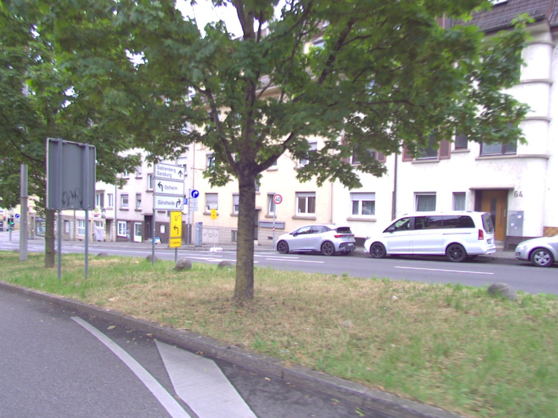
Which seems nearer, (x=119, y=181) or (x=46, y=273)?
(x=46, y=273)

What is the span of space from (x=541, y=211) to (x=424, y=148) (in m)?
12.4

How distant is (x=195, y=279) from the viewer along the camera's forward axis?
966 centimetres

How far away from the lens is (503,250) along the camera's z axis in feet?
56.5

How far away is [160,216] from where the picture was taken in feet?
114

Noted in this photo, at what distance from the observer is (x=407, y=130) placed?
7.06m

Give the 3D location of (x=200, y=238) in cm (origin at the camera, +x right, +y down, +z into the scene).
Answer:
(-548, 201, 2771)

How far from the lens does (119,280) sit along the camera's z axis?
9962 millimetres

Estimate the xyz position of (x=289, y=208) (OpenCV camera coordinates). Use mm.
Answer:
(622, -17, 25119)

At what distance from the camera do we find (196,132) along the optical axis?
6.94 metres

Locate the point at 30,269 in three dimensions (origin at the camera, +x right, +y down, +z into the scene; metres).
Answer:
(-7.50, 1.78, 11.99)

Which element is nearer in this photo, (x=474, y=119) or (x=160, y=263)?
(x=474, y=119)

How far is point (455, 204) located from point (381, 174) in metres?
13.0

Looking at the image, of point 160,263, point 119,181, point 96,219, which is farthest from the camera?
point 96,219

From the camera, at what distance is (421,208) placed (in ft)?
65.3

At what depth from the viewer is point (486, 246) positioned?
1465 centimetres

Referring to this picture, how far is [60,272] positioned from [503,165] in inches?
679

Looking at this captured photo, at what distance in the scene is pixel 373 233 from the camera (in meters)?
17.5

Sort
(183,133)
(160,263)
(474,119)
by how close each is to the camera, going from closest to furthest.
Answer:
1. (474,119)
2. (183,133)
3. (160,263)

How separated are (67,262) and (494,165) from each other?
17.7 metres

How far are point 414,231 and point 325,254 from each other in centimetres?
447

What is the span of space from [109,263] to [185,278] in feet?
18.7

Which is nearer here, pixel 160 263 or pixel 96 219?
pixel 160 263
